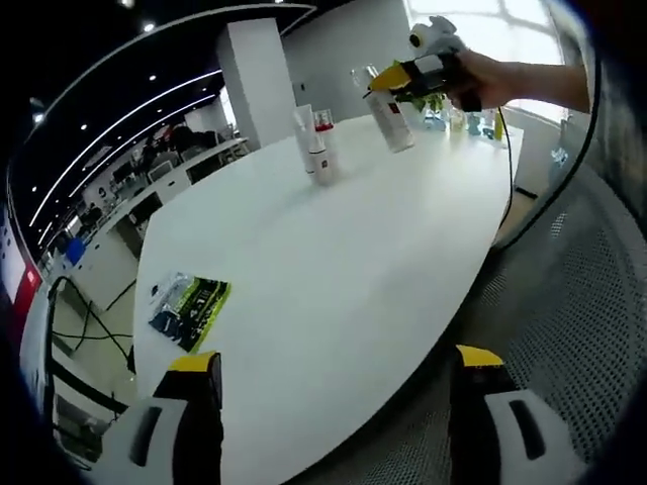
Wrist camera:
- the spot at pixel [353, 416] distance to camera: 13.8 centimeters
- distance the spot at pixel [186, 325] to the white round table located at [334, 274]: 22.1 centimeters
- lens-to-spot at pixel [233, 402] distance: 15.7 centimeters
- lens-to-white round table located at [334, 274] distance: 25.9 centimeters
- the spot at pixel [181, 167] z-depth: 205.2 centimeters
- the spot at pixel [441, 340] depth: 17.4 centimeters
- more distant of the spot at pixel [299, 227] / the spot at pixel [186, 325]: the spot at pixel [299, 227]
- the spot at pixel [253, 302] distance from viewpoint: 25.0 centimeters
